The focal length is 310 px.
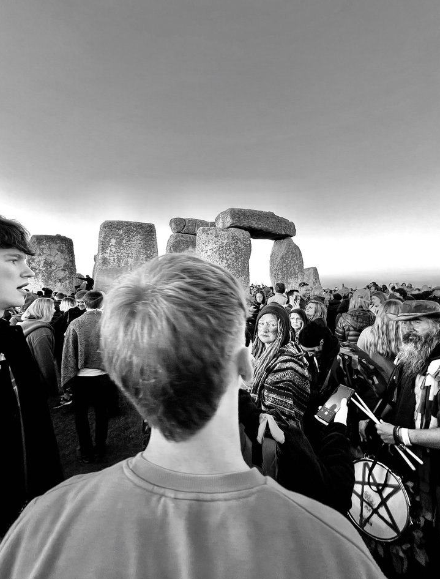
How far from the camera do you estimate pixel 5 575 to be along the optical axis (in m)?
0.43

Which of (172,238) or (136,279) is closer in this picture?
(136,279)

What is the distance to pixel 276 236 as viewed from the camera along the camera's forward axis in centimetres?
1101

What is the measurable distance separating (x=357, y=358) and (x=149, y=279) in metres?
1.85

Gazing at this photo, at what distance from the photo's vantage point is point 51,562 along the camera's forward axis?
1.34 ft

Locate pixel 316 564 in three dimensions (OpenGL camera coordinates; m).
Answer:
(0.12, -0.35, -0.41)

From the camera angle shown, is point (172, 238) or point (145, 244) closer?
point (145, 244)

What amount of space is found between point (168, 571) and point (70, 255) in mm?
10777

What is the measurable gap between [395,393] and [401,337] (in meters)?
0.31

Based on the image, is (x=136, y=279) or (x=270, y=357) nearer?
(x=136, y=279)

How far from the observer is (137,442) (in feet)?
9.99

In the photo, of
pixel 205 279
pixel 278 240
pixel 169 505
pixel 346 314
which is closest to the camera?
pixel 169 505

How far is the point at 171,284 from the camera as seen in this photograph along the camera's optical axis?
51 cm

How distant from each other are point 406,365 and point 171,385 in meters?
1.63

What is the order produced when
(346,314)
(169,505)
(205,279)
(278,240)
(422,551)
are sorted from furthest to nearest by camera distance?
(278,240) > (346,314) > (422,551) > (205,279) > (169,505)

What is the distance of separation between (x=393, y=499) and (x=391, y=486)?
0.05 m

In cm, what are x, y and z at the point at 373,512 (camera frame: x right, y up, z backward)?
(73, -106, -151)

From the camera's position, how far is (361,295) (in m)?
3.96

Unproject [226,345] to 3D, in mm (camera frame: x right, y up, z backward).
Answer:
(10, -91, -516)

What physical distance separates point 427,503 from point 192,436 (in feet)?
5.17

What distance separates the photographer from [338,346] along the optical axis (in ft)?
7.37

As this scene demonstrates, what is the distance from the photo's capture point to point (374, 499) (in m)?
1.51

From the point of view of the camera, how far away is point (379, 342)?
223 cm
